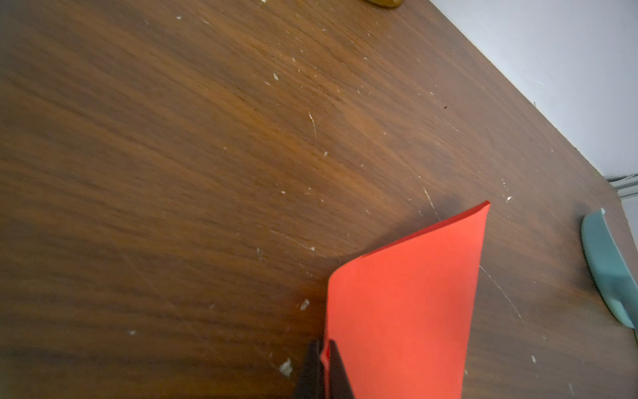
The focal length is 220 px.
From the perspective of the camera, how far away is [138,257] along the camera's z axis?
0.078 meters

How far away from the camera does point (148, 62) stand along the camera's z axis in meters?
0.097

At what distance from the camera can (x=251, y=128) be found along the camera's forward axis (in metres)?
0.111

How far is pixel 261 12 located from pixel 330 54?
0.157 feet

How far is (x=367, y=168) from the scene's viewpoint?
0.461 feet

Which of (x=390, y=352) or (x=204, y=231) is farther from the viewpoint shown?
(x=390, y=352)

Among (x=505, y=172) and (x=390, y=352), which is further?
(x=505, y=172)

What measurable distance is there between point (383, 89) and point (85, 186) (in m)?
0.180

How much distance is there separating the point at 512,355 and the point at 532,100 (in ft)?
1.241

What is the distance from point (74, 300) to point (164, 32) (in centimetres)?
10.9

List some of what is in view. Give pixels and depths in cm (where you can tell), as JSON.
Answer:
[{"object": "light blue dustpan", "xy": [603, 270]}, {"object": "paper", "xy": [403, 303], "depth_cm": 12.3}]

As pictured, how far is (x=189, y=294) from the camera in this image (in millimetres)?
82

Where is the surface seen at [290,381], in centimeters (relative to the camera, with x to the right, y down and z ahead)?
(-1.2, 6.2, 9.0)

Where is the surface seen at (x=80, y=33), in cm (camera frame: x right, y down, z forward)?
(-9.4, -6.8, 8.8)

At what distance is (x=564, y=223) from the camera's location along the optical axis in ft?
0.882

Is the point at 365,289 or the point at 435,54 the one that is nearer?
the point at 365,289

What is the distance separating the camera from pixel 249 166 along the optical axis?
0.345ft

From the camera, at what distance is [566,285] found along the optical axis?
22.9 cm
